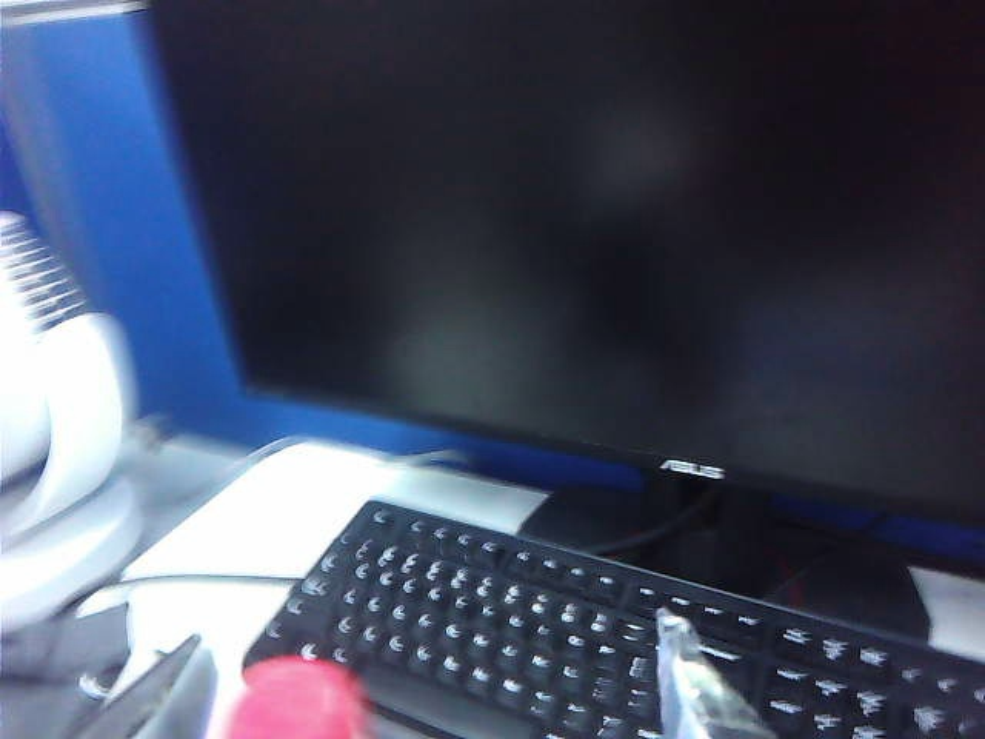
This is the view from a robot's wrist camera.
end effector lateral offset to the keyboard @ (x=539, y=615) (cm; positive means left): -3
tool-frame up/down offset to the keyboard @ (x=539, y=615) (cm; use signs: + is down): 25
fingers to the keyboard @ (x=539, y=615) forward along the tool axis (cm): 21
